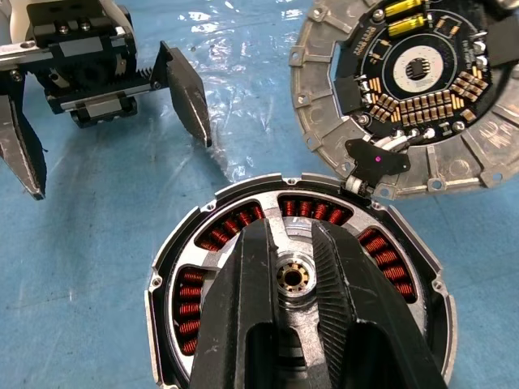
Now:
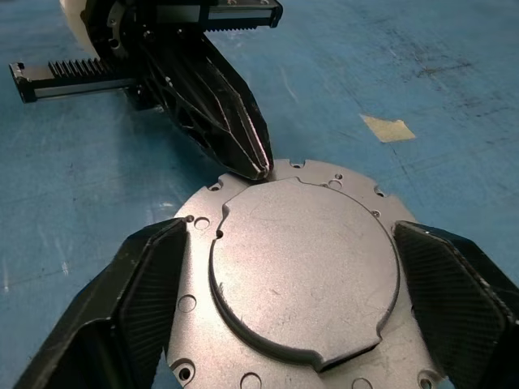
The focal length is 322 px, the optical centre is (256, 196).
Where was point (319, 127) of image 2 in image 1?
hidden
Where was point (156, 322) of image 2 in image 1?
on the gripper
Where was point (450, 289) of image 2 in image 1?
on the gripper
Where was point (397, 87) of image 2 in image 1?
hidden
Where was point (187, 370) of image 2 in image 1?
on the gripper
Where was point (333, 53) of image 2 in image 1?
hidden
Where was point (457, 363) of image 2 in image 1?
on the gripper
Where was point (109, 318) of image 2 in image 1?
on the gripper
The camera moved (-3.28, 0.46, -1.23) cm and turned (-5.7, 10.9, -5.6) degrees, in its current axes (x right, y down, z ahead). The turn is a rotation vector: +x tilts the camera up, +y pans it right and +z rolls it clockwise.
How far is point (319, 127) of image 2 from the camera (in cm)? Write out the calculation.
Same point in image 1: hidden, so can't triangulate
Depth by eye ~ 20.3 cm
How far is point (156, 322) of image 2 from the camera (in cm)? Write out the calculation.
Same point in image 1: it moves with the camera, so can't triangulate
Depth by eye ~ 7.4 cm
